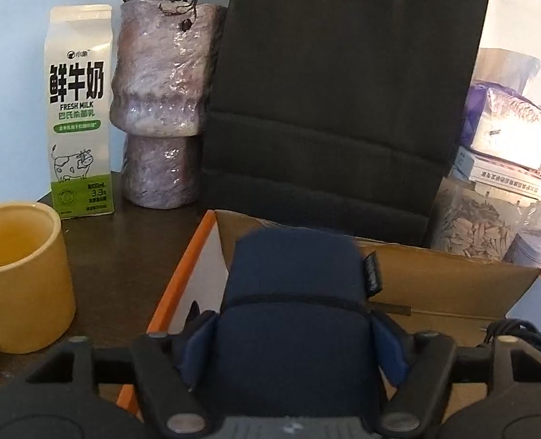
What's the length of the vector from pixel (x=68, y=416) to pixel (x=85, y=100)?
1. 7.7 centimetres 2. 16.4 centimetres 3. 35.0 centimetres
3.

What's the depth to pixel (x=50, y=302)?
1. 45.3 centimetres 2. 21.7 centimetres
2.

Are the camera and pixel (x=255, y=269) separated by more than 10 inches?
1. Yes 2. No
2.

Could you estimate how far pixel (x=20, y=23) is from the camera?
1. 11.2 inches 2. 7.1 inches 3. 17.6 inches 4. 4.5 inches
3.

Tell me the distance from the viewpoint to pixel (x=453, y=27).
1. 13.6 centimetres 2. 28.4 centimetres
2.

